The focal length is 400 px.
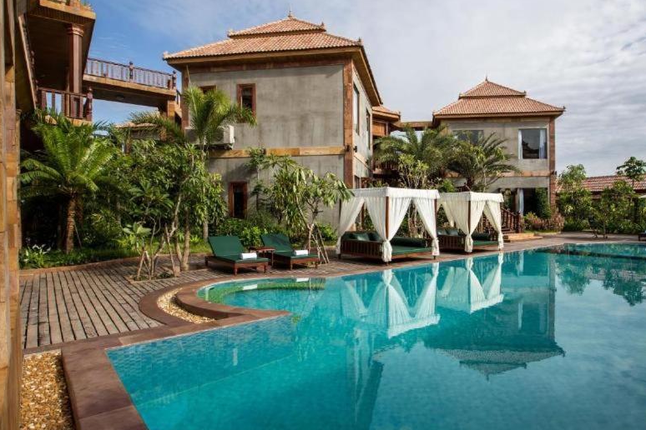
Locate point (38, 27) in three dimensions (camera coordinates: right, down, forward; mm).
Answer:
(-11011, -7383, 16888)

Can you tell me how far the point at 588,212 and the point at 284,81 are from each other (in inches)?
779

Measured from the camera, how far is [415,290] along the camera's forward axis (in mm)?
9405

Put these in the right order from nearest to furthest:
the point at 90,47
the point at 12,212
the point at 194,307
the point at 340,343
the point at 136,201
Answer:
1. the point at 12,212
2. the point at 340,343
3. the point at 194,307
4. the point at 136,201
5. the point at 90,47

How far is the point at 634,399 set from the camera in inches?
150

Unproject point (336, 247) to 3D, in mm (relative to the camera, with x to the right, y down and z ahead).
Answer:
(538, 1125, 14102)

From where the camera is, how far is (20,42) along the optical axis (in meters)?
6.18

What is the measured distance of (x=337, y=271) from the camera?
1135 cm

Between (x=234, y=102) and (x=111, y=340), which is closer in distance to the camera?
(x=111, y=340)

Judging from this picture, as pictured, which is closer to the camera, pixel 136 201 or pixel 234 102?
pixel 136 201

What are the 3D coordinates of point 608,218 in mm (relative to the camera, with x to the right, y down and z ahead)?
(17349, 216, 22527)

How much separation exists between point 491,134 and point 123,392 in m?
23.8

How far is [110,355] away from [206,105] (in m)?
12.0

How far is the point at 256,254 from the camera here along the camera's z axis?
11093 millimetres

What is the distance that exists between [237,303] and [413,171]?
13.5 metres

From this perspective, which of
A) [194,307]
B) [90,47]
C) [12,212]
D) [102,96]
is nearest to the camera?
[12,212]

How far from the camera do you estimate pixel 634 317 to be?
673 cm

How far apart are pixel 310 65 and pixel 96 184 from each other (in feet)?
30.5

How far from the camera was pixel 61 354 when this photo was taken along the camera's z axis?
16.4 ft

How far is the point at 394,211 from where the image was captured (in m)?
12.6

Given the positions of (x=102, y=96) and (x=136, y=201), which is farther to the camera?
(x=102, y=96)

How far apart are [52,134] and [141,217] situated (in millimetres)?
3968

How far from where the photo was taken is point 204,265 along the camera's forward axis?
12216mm
